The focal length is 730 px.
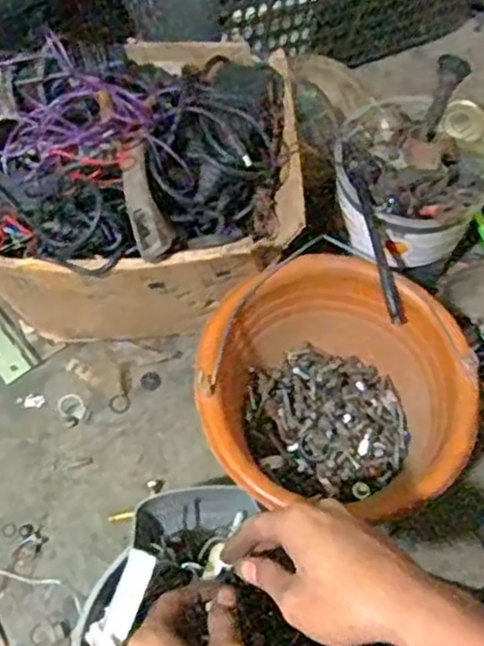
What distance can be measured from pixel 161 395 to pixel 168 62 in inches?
13.35

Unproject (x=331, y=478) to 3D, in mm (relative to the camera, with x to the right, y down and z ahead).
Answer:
(87, 149, 693)

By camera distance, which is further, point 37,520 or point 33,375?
point 33,375

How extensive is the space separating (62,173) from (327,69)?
0.370 meters

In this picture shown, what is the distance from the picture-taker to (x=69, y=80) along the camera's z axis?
0.649 m

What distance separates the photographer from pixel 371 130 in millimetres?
751

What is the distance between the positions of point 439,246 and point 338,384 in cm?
17.9

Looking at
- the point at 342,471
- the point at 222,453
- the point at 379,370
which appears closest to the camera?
the point at 222,453

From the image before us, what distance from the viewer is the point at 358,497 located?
2.253 feet

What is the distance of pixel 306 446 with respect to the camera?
2.324ft

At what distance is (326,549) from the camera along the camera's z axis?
41.4 centimetres

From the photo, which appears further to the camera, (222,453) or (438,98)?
(438,98)

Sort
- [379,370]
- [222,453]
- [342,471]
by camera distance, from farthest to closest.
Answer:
[379,370] → [342,471] → [222,453]

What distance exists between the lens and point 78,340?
0.815 meters

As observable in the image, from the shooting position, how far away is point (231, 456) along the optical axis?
61.7cm

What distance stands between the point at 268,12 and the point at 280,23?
0.028m

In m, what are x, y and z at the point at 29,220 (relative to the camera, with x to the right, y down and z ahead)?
(-0.183, -0.087, 0.653)

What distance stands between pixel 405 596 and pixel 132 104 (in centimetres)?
45.7

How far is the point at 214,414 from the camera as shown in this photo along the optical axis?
633mm

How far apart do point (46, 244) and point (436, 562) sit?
1.631 ft

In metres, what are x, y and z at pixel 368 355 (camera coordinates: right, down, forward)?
(0.135, 0.035, 0.773)

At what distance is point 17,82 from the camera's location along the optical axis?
66.6 cm

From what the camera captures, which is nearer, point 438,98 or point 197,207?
point 197,207
